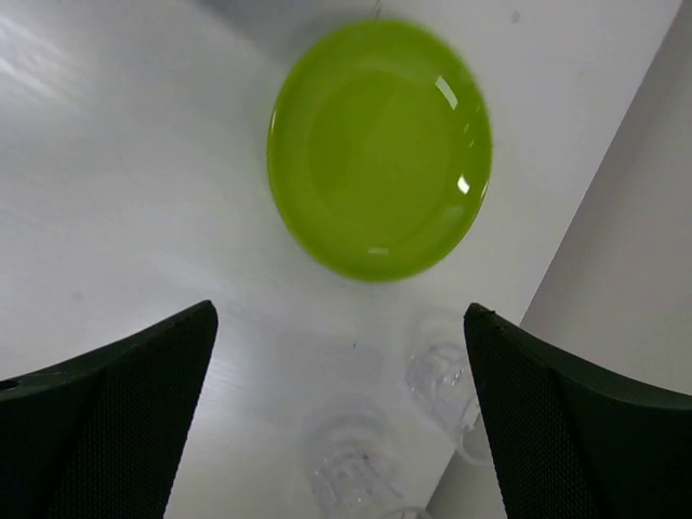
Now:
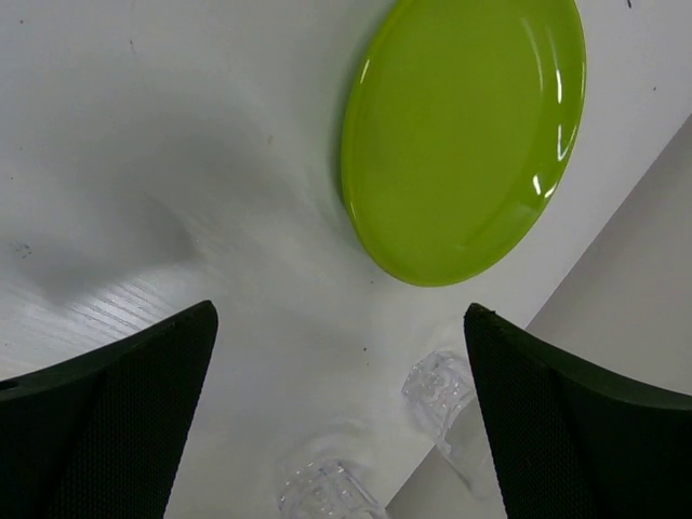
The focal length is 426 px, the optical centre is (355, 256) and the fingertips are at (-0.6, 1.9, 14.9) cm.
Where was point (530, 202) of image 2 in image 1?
[460, 201]
